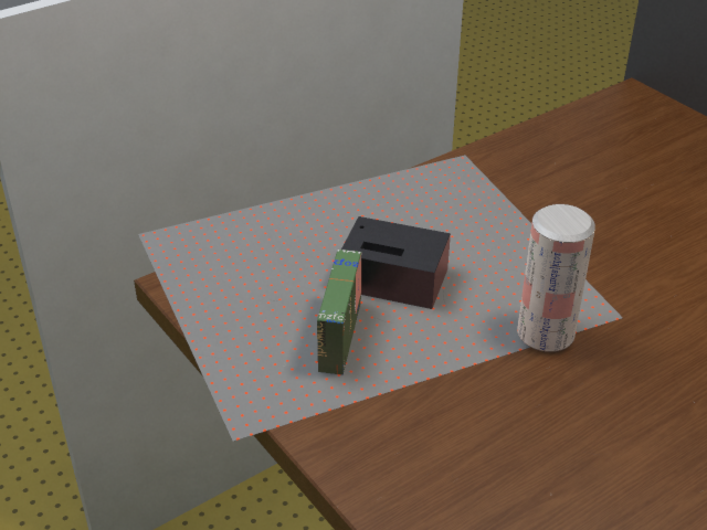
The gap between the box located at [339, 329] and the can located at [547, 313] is 15 cm.
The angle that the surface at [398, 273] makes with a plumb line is 0 degrees.
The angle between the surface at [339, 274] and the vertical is 90 degrees.
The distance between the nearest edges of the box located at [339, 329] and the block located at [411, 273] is 1 cm.
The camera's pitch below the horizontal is 39 degrees.
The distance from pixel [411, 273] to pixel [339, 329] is 12 cm.
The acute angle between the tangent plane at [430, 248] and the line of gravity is 90 degrees.
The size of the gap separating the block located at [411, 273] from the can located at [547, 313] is 8 cm.
